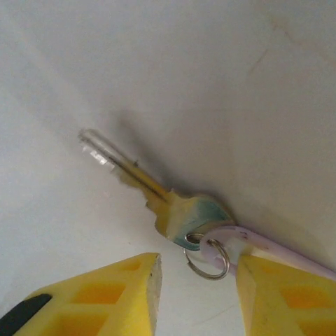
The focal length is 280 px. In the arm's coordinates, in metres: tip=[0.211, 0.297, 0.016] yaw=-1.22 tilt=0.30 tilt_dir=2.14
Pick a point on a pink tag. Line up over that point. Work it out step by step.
Pink tag: at (276, 250)
Going straight down, the gripper lands at: (204, 258)
Offset right in the picture ≈ 0.023 m
Offset up in the picture ≈ 0.013 m
Picture right, in the arm's axes = (cos(yaw), sin(yaw)) = (cos(-1.22), sin(-1.22)) = (0.344, -0.939)
Picture up, in the arm's axes = (-sin(yaw), cos(yaw)) = (0.939, 0.344)
Move = offset right × picture right + offset up × picture up = 0.023 × (0.344, -0.939) + 0.013 × (0.939, 0.344) = (0.020, -0.017) m
Goal = tip + move = (0.211, 0.297) + (0.020, -0.017) = (0.231, 0.280) m
Length of the move = √(0.020² + (-0.017)²) = 0.026 m
Lined up before the move (within 0.02 m)? 0.026 ≥ 0.02, so no
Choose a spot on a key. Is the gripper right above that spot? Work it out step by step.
Key: at (158, 199)
Going straight down, the gripper lands at: (204, 258)
Offset right in the picture ≈ -0.014 m
Offset up in the picture ≈ 0.024 m
Picture right, in the arm's axes = (cos(yaw), sin(yaw)) = (cos(-1.22), sin(-1.22)) = (0.344, -0.939)
Picture up, in the arm's axes = (-sin(yaw), cos(yaw)) = (0.939, 0.344)
Move = offset right × picture right + offset up × picture up = -0.014 × (0.344, -0.939) + 0.024 × (0.939, 0.344) = (0.018, 0.021) m
Goal = tip + move = (0.211, 0.297) + (0.018, 0.021) = (0.229, 0.318) m
Length of the move = √(0.018² + 0.021²) = 0.028 m
Lined up (within 0.02 m)? 0.028 ≥ 0.02, so no
